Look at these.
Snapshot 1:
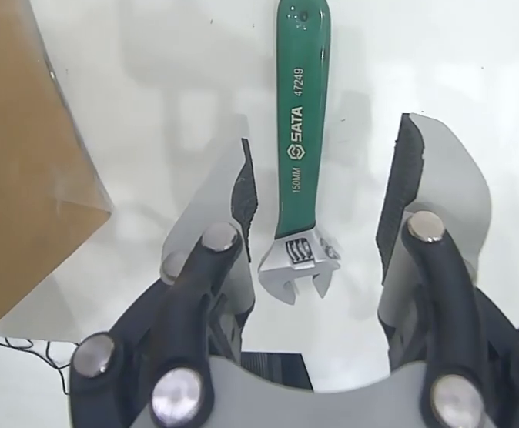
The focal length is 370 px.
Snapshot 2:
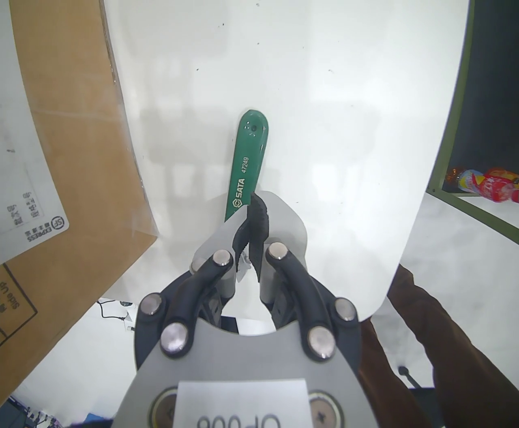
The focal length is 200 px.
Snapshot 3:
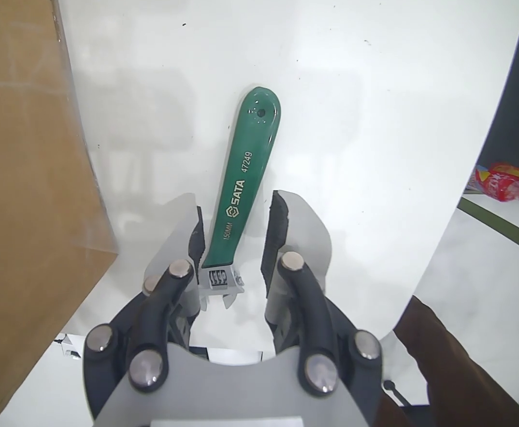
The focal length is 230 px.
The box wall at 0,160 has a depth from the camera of 7.5 cm.
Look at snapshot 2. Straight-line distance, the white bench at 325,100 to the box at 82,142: 15.4 cm.
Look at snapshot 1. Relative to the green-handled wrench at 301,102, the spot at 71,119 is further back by 4.6 cm.
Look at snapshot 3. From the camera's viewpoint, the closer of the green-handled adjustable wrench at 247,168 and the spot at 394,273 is the green-handled adjustable wrench at 247,168.
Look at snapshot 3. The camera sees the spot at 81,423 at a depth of 137.3 cm.
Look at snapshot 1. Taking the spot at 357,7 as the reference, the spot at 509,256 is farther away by 4.0 cm.
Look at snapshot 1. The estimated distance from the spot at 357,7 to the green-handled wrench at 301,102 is 4.4 cm.
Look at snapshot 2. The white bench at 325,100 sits 12.5 cm from the camera.
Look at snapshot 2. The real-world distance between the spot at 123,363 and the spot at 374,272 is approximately 206.4 cm.
